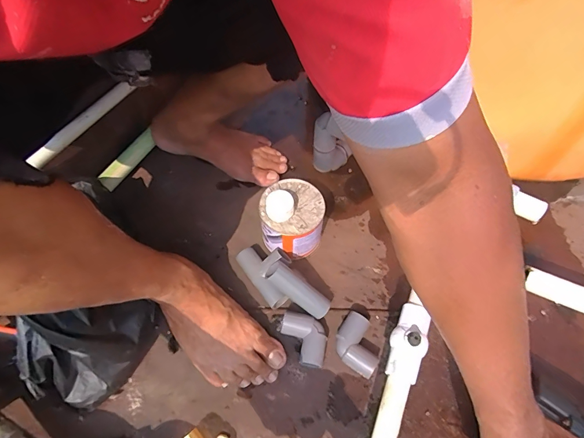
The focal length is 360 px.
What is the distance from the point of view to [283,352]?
51.4cm

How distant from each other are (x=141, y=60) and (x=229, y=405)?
0.445 metres

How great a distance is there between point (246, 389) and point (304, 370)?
84 mm

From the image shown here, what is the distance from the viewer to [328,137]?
1.691 feet

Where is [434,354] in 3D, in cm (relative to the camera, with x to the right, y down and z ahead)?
(20.7, 19.6, 52.3)

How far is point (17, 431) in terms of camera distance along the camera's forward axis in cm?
42.6

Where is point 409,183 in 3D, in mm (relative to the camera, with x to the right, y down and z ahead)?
(82, -25, 253)

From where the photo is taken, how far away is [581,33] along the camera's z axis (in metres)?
0.416

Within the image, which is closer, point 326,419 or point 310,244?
point 326,419

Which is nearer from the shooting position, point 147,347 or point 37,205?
point 37,205

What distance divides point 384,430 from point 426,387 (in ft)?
0.452

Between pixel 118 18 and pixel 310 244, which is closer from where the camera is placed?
pixel 118 18

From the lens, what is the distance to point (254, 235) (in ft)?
2.040

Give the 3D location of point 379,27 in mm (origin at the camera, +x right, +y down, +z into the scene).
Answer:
(43, -94, 177)

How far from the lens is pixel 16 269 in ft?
0.796

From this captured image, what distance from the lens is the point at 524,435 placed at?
30.7cm

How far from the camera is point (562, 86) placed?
487 millimetres

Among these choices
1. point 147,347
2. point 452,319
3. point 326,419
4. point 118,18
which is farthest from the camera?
point 147,347

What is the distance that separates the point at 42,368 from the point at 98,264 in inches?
9.60

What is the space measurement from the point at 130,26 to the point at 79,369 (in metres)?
0.427

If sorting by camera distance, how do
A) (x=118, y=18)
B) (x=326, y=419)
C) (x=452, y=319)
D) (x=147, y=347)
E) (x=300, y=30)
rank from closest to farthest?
(x=300, y=30) → (x=118, y=18) → (x=452, y=319) → (x=326, y=419) → (x=147, y=347)

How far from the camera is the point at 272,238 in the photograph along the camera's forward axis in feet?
1.838

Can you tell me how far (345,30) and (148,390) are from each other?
0.517 meters
